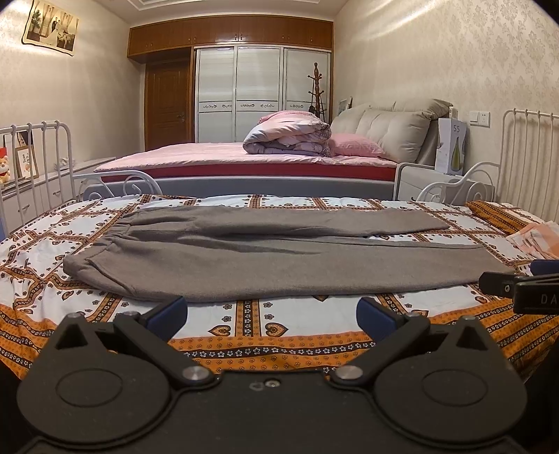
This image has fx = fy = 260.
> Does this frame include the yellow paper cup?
no
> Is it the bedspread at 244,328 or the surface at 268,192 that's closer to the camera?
bedspread at 244,328
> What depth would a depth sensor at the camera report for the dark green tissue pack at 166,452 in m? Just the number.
not in this picture
